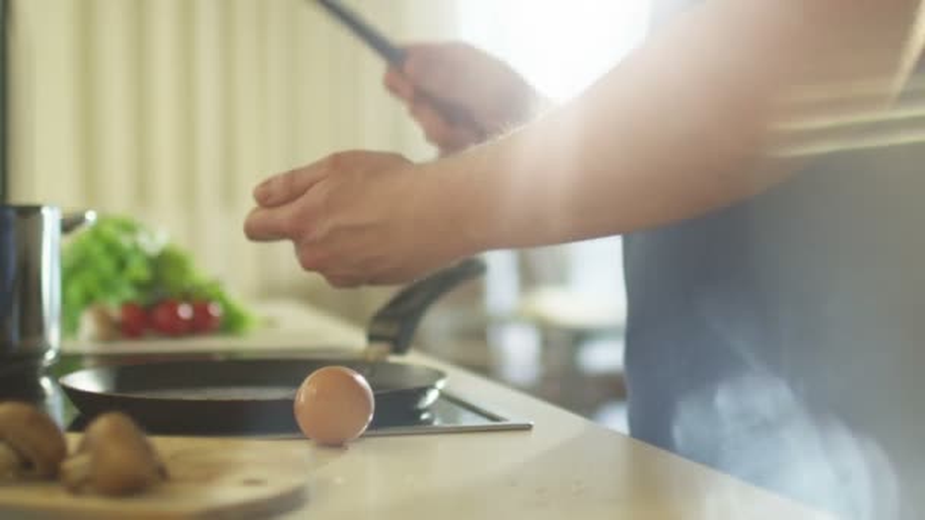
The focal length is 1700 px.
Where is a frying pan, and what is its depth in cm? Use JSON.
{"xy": [270, 377], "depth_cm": 121.4}
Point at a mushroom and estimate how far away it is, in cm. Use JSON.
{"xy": [113, 459], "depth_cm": 80.6}
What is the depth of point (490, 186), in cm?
98.4
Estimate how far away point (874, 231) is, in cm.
112.6
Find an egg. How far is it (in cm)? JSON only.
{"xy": [333, 405], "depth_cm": 96.6}
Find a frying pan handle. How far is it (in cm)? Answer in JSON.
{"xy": [416, 304], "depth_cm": 135.4}
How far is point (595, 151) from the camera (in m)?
0.947
